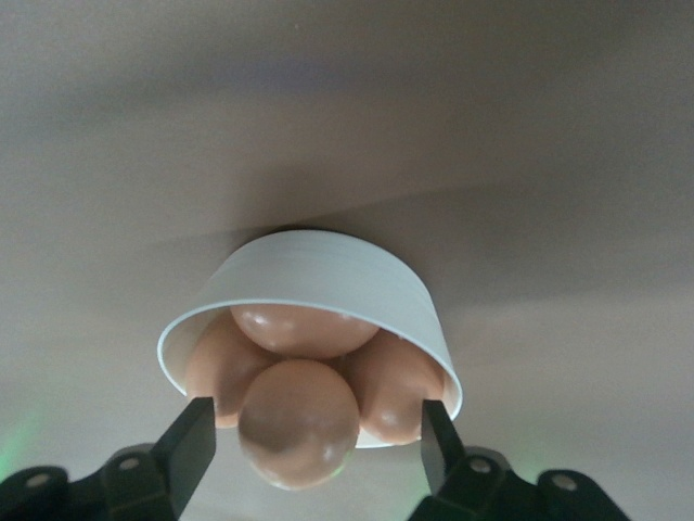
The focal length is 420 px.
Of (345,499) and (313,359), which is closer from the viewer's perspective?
(313,359)

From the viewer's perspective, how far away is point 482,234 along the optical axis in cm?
15.5

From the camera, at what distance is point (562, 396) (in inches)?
9.20

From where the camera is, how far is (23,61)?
0.127 m

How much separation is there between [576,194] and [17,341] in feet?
1.045

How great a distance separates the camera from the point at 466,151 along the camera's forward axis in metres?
0.131

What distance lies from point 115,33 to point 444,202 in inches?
4.41

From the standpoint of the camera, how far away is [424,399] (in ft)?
0.491

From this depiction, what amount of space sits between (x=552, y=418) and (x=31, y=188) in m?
0.292

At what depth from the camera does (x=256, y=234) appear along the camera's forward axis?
168 millimetres

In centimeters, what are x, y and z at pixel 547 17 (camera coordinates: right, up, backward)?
(4.9, 6.0, -10.2)

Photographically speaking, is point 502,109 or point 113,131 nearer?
point 502,109

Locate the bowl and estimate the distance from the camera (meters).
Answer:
[324, 277], 0.131 meters

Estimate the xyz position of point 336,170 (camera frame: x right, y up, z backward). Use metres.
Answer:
(-0.004, 0.031, -0.142)

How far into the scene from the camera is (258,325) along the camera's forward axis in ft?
0.452

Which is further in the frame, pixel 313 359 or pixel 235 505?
pixel 235 505

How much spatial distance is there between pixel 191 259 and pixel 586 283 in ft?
0.544

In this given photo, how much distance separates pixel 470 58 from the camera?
111 mm
